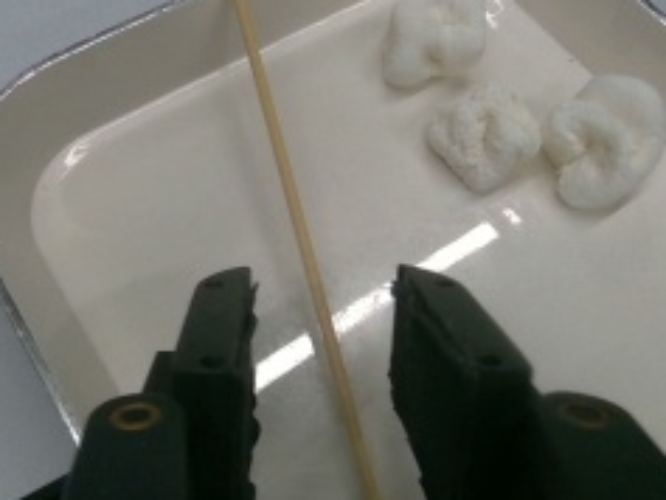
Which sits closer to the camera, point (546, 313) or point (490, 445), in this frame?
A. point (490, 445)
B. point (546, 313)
A
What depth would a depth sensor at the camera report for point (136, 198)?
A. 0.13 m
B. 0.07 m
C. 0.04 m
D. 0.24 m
A
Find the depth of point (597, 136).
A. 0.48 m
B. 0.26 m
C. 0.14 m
C
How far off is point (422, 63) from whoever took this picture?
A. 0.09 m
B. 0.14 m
B
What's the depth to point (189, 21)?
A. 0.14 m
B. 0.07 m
A
